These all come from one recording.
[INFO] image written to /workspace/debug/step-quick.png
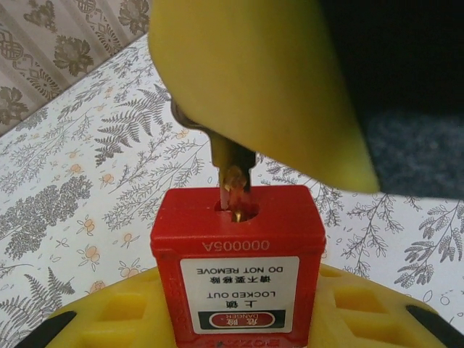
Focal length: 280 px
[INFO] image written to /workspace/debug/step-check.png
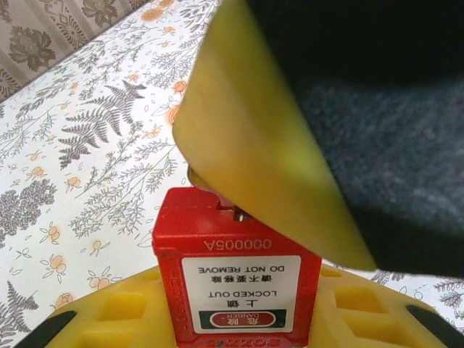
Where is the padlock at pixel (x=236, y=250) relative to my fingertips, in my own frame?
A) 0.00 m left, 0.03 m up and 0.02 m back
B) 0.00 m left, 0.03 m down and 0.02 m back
A) 0.00 m left, 0.03 m up and 0.02 m back

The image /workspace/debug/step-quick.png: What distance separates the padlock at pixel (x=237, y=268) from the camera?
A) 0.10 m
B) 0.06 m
B) 0.06 m

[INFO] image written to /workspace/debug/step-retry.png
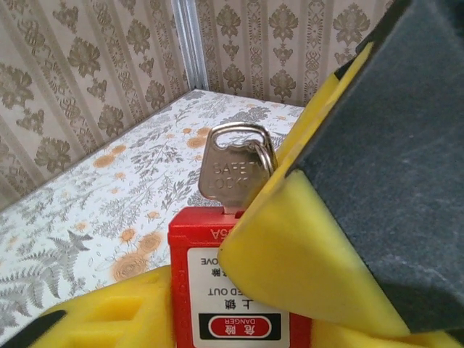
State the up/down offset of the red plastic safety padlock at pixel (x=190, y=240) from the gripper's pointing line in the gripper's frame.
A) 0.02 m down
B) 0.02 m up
B) 0.02 m up

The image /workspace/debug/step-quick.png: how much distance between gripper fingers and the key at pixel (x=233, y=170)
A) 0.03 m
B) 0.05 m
B) 0.05 m

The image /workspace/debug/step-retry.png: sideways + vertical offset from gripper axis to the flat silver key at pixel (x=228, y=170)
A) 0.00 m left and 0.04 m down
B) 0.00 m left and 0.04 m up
B) 0.00 m left and 0.04 m up

